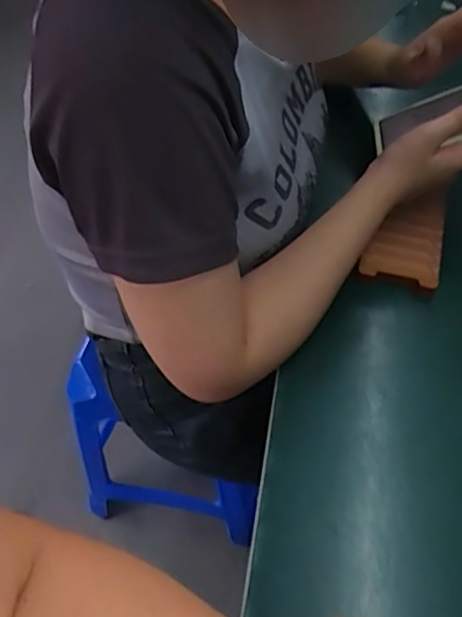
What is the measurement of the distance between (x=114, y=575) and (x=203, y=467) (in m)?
0.499

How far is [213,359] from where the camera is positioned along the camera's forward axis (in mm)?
465

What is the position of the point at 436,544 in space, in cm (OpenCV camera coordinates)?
(18.7, 21.5, 53.7)

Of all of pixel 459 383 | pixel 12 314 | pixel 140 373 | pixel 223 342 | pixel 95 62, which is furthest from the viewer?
pixel 12 314

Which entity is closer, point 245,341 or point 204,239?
point 204,239

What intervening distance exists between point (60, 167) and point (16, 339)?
4.469ft

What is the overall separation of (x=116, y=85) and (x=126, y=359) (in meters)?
0.353

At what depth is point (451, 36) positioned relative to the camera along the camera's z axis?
53.6 centimetres

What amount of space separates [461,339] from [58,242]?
392 millimetres

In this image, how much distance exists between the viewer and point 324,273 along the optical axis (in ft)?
1.626

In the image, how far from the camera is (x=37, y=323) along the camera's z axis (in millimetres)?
1609

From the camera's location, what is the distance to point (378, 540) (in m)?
0.552

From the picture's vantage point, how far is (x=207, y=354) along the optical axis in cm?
46.0

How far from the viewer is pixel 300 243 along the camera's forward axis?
0.518 meters

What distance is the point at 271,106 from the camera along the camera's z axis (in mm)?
492

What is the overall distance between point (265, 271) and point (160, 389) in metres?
0.223

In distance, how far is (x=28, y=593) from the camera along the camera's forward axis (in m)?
0.241

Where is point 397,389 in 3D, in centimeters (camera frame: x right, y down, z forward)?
(16.6, 8.1, 58.7)

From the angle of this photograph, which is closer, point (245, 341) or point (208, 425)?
point (245, 341)

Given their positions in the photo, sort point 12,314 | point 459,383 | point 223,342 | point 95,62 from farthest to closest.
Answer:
1. point 12,314
2. point 459,383
3. point 223,342
4. point 95,62

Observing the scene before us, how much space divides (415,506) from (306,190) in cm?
31.1

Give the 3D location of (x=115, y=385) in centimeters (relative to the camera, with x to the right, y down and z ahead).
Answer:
(-13.5, 9.0, 71.4)

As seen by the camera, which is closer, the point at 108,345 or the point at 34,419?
the point at 108,345
